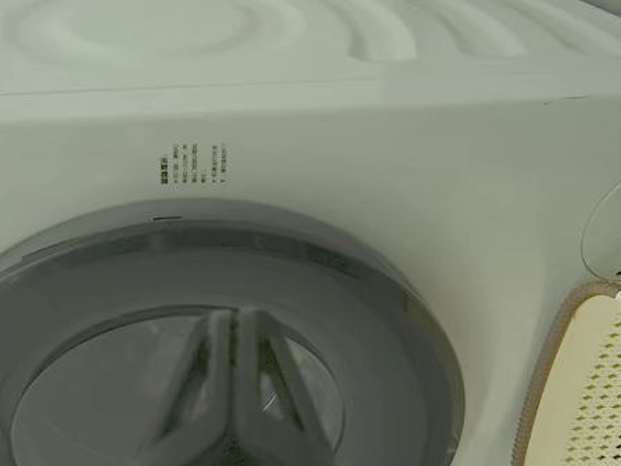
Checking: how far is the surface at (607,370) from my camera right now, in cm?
59.7 centimetres
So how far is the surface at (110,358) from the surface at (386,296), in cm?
21.3 centimetres
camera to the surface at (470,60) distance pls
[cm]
53.1 centimetres
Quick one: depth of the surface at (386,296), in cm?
47.1 centimetres
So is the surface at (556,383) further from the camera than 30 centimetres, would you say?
yep
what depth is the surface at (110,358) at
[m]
0.504 metres
